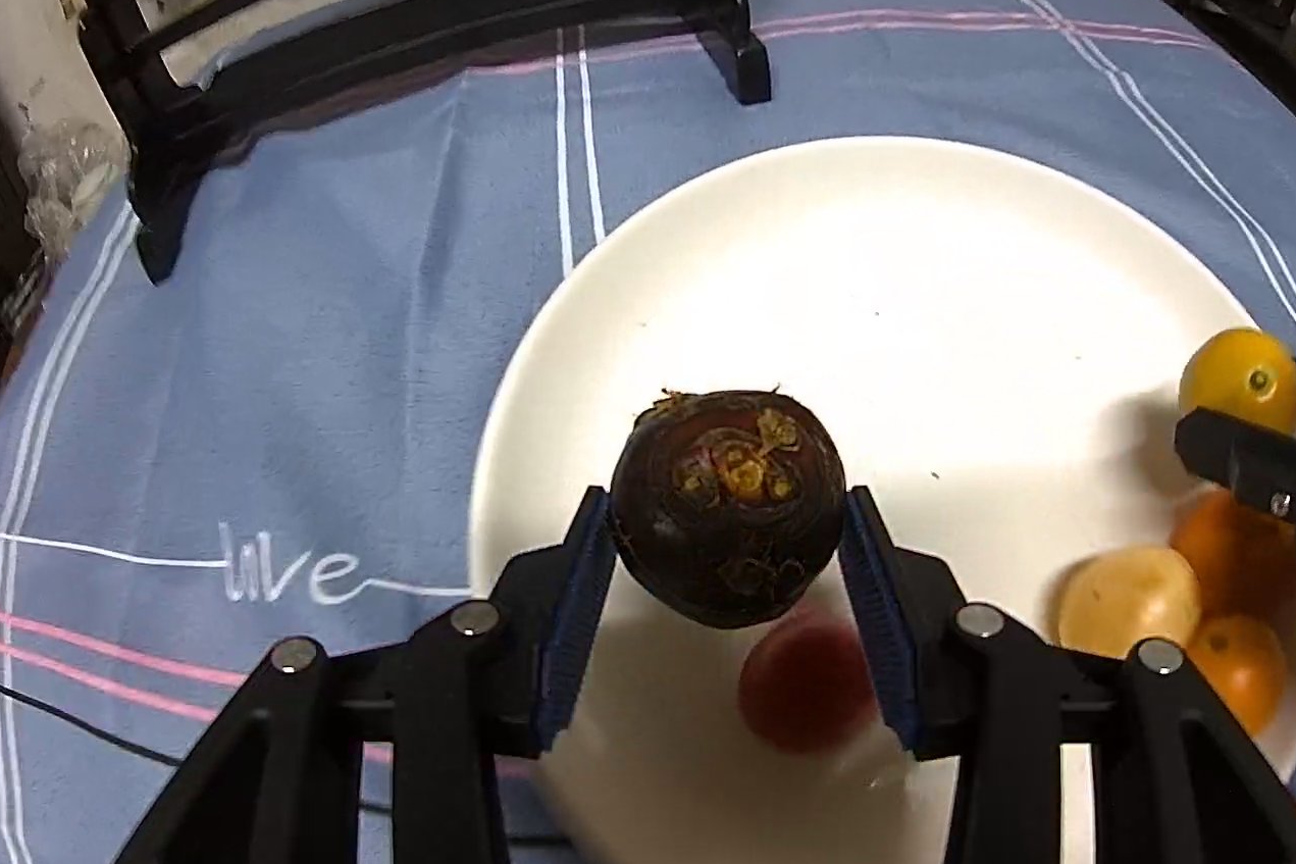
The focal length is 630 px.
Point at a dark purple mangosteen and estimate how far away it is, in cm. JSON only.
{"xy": [728, 507], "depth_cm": 10.1}
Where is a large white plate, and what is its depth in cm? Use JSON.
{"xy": [876, 265], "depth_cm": 20.5}
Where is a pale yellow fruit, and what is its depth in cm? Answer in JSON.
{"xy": [1126, 602], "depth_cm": 11.2}
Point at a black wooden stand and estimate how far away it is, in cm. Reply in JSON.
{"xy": [439, 31], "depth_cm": 27.6}
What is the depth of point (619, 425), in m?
0.169
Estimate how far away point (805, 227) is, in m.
0.204
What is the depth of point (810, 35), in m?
0.319
